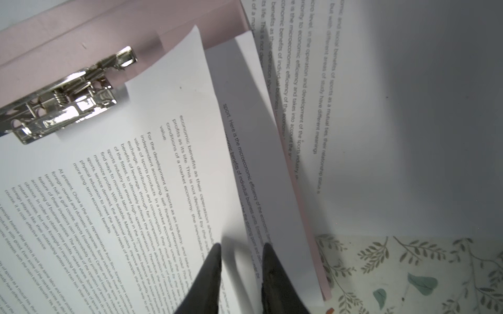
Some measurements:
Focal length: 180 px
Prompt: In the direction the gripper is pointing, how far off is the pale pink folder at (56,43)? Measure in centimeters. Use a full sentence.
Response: Along the gripper's pointing direction, the pale pink folder at (56,43) lies ahead of the fingertips by 6.9cm.

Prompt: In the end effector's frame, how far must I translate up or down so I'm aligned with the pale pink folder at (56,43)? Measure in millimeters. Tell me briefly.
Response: You'd move 96mm up.

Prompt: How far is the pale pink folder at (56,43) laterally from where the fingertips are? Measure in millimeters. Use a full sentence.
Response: Centering the tool tip on the pale pink folder at (56,43) calls for a sideways translation of 117mm to the left.

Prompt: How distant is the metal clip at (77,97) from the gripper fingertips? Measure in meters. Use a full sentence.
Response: Measured at the fingertips, my distance to the metal clip at (77,97) is 0.142m.

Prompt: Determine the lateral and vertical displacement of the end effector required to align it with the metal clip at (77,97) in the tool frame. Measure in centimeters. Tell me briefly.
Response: Shift 11.0cm to the left and 6.5cm up.

